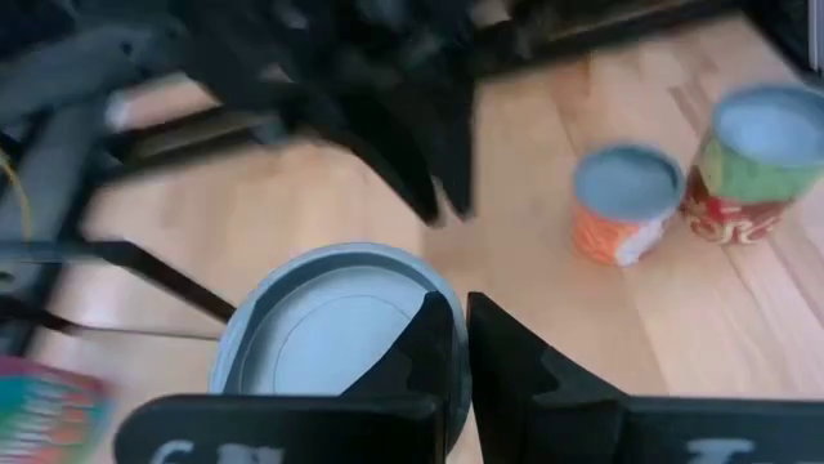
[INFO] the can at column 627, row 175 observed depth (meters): 0.259
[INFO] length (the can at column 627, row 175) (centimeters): 7.9
